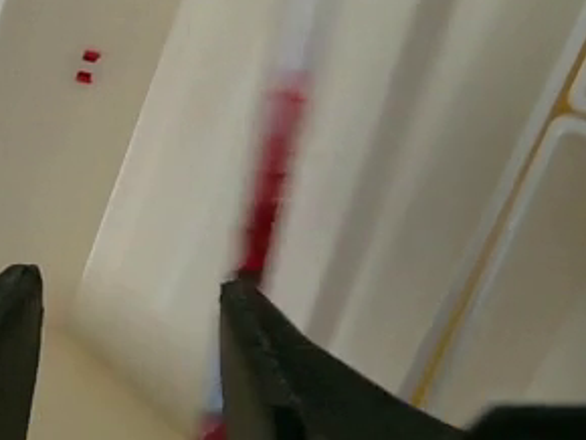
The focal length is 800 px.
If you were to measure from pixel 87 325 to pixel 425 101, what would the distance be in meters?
0.16

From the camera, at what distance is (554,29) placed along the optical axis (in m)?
0.22

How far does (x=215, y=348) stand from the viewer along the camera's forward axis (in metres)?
0.27

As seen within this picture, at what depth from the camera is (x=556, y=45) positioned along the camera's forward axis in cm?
21.6

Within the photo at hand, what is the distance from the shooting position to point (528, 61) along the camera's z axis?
0.22m

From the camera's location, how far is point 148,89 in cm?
29.2

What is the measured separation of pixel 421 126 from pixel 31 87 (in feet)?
0.41

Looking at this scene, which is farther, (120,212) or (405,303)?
(120,212)

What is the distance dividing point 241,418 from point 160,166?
0.19 m

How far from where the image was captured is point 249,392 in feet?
0.32

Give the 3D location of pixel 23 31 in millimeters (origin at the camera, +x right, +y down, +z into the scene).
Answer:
(-86, -60, 242)

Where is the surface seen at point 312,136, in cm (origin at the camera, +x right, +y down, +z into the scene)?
(0.5, -2.6, 25.4)

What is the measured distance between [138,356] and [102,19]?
0.12 m

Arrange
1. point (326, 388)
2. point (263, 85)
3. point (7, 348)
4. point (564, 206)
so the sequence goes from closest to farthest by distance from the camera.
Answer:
point (326, 388), point (7, 348), point (564, 206), point (263, 85)

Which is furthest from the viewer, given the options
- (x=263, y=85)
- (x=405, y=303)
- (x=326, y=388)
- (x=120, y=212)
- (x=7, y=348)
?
(x=120, y=212)

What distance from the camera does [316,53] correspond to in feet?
0.83

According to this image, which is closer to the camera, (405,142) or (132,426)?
(405,142)

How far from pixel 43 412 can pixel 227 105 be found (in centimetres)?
12.1

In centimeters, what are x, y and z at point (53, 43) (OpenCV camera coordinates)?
(-7.9, -5.9, 25.3)

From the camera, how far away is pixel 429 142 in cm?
23.3

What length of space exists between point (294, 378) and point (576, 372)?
5.43 inches

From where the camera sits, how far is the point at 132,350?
292mm

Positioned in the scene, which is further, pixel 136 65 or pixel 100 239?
pixel 100 239
